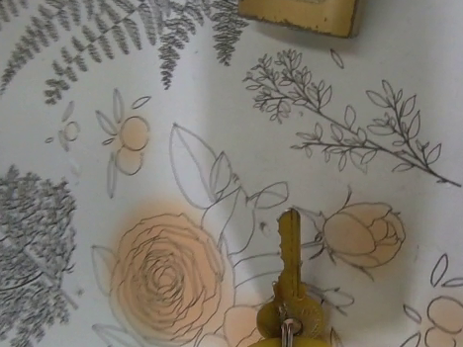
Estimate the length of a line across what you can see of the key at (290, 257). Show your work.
Physical size ≈ 2.7 cm
Edge pixels: (290, 210), (290, 318)
Size in pixels = 318 - 210 = 108 px
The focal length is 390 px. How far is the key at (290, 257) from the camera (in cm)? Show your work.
Depth = focal length · physical size / size in pixels = 390 · 2.7 / 108 = 9.8 cm
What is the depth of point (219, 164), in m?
0.105
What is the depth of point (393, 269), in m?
0.091
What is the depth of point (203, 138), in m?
0.107
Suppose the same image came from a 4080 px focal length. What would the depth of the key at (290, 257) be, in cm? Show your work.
Depth = focal length · physical size / size in pixels = 4080 · 2.7 / 108 = 102.0 cm
